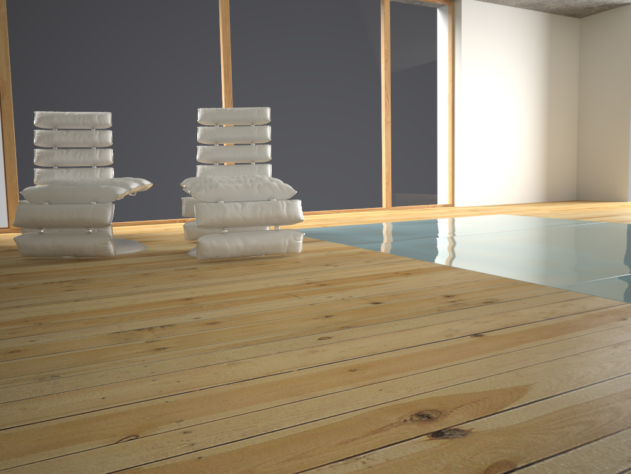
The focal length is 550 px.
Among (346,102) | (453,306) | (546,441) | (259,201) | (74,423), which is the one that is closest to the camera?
(546,441)

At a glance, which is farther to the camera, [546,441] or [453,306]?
[453,306]

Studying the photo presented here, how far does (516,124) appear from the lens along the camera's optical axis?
6955 millimetres

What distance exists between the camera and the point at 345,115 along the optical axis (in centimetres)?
595

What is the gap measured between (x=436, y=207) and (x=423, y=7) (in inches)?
91.6

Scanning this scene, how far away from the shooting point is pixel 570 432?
91 centimetres

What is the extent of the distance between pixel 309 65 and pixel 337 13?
667 mm

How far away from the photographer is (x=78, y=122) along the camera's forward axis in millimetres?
4335

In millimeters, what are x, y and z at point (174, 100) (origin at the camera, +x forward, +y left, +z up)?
(5077, 1309, 1111)

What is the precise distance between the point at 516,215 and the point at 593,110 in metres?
3.02

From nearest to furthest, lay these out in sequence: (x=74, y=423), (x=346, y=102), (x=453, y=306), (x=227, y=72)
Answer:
(x=74, y=423) < (x=453, y=306) < (x=227, y=72) < (x=346, y=102)

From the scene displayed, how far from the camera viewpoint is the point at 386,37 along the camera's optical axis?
6100 millimetres

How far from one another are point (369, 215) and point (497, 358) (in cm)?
439

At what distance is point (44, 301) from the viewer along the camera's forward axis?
196cm

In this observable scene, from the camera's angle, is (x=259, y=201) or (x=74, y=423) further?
(x=259, y=201)

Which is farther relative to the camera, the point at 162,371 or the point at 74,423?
the point at 162,371

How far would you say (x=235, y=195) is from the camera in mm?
2864

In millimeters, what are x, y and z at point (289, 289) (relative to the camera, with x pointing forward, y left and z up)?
(2090, 100, -262)

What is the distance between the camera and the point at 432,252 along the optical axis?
2969 millimetres

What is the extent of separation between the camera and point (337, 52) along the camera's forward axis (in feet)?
19.2

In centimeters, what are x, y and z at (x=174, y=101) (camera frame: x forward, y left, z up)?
(508, 131, 111)

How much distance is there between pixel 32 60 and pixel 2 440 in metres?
4.37

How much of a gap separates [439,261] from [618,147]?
18.3 feet
